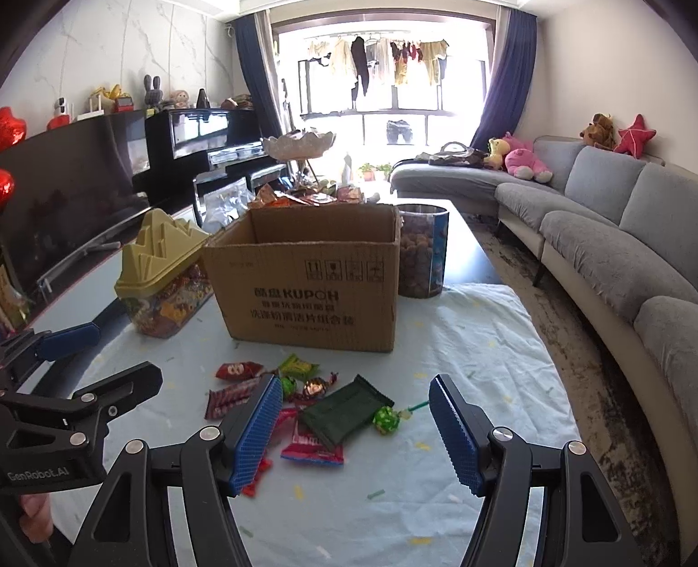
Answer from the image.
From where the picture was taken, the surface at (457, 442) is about 7.7 cm away.
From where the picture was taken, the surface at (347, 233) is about 41.8 cm away.
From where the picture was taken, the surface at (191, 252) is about 42.8 cm away.
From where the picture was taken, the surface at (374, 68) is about 253.7 cm away.
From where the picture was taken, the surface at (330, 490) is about 19.2 cm away.
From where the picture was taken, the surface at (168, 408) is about 26.5 cm away.
